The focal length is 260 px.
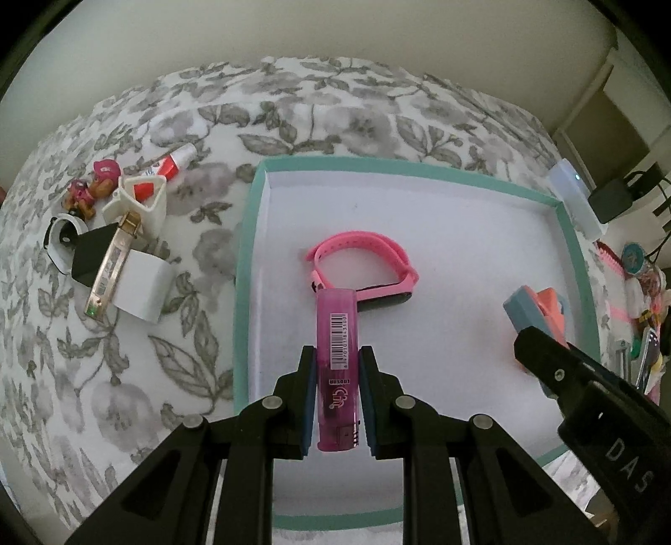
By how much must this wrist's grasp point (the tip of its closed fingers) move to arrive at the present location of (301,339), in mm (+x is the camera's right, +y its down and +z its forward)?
(-20, -4, 23)

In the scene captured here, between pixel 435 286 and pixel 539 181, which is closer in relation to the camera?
pixel 435 286

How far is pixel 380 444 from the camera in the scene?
0.212ft

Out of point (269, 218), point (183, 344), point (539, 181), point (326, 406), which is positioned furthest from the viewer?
point (539, 181)

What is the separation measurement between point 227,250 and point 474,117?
1.107 ft

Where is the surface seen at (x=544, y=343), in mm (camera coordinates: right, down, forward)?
(96, 25, 88)

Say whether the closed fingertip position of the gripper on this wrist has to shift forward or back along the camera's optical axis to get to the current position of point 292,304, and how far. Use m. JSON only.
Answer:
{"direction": "forward", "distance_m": 0.029}

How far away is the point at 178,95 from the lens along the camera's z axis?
23.3 cm

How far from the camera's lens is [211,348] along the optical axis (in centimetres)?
15.0

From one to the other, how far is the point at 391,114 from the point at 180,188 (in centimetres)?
21.1

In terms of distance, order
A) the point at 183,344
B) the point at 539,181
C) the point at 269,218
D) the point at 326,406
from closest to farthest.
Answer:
the point at 326,406 < the point at 183,344 < the point at 269,218 < the point at 539,181

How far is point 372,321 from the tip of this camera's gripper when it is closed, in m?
0.040

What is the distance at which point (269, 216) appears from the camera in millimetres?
177

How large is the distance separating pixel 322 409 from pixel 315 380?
0.059ft

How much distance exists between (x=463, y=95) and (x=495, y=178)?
0.222 metres

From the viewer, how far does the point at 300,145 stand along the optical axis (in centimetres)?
20.3

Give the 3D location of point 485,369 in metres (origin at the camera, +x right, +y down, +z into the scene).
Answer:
(0.107, 0.057, 0.154)

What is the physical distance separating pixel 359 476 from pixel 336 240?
0.151 metres

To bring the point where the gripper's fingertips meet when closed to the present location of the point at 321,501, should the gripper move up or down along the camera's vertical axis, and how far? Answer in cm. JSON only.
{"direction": "down", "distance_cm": 10.1}

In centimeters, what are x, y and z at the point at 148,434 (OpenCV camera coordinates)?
(-13.3, 10.4, 12.6)

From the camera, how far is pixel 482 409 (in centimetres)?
14.5

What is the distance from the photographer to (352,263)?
0.556ft

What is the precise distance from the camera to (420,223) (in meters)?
0.184

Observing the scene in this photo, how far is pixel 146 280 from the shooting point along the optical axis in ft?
0.442

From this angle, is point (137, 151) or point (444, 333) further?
point (137, 151)

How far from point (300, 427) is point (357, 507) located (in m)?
0.115

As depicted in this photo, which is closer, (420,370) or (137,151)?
(420,370)
